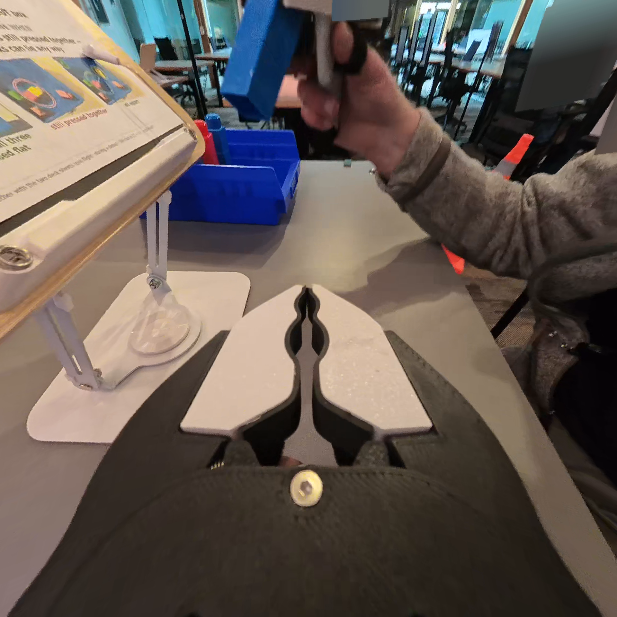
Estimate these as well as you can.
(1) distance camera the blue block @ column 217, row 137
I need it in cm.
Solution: 48.4 cm
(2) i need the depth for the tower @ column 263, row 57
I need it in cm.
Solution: 19.1 cm
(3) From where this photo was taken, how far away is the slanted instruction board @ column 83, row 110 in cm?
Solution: 18.2 cm
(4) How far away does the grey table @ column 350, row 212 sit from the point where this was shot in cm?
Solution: 50.2 cm
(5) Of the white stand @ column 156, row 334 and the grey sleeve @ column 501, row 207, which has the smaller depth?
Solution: the white stand
